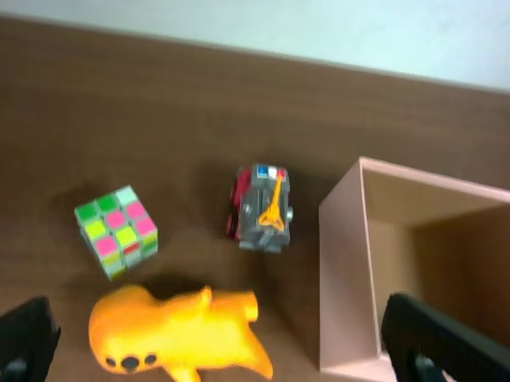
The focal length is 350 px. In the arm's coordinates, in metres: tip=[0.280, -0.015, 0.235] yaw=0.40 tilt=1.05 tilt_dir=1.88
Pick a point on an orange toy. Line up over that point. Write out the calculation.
Orange toy: at (174, 331)
Where the gripper would land: below the picture
Gap right in the picture ≈ -0.004 m
Gap up in the picture ≈ 0.033 m
Picture right, in the arm's axes = (cos(yaw), sin(yaw)) = (cos(0.40), sin(0.40)) = (0.921, 0.389)
Picture up, in the arm's axes = (-sin(yaw), cos(yaw)) = (-0.389, 0.921)
Move = gap right * picture right + gap up * picture up = -0.004 * (0.921, 0.389) + 0.033 * (-0.389, 0.921) = (-0.017, 0.029) m
Target = tip + move = (0.280, -0.015) + (-0.017, 0.029) = (0.263, 0.014) m
Distance to move = sqrt((-0.017)^2 + 0.029^2) = 0.034 m
Lined up already (within 0.02 m)? 0.034 >= 0.02, so no
